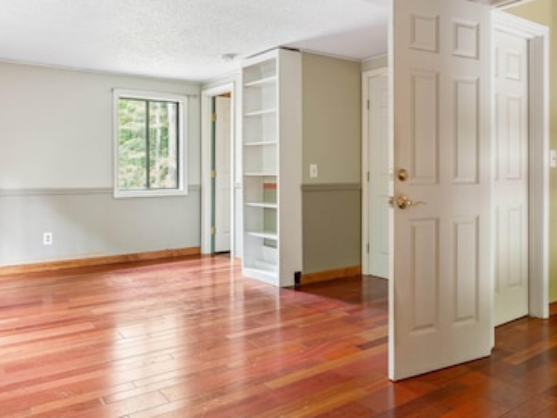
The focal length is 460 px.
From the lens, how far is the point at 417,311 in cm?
259

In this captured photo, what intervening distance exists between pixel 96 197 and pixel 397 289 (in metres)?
3.86

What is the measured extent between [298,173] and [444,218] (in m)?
2.12

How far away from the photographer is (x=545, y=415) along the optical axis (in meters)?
2.27

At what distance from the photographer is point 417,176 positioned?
251 cm

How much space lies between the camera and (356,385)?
247 centimetres

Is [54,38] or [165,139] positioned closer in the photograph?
[54,38]

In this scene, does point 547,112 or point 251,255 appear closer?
point 547,112

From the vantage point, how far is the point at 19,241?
15.2 feet

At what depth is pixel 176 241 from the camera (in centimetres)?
586

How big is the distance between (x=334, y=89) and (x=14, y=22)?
3.08m

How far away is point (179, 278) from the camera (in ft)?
15.4

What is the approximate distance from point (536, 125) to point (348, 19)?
1572mm

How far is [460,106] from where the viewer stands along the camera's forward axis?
2680mm

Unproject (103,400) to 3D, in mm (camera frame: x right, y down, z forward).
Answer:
(-854, 922, 2182)

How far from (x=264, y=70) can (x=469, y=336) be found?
10.7 feet

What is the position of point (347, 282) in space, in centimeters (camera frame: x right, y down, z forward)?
(66, 73, 474)

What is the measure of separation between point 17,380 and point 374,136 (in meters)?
3.92

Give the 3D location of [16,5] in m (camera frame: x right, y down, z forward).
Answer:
(-1.83, -1.42, 2.92)

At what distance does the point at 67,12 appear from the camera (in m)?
3.11

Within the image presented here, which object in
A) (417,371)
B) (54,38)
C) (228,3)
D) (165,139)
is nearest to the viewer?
(417,371)

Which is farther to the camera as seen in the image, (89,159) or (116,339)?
(89,159)

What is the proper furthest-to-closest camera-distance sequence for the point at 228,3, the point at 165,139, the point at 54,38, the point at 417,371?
the point at 165,139
the point at 54,38
the point at 228,3
the point at 417,371
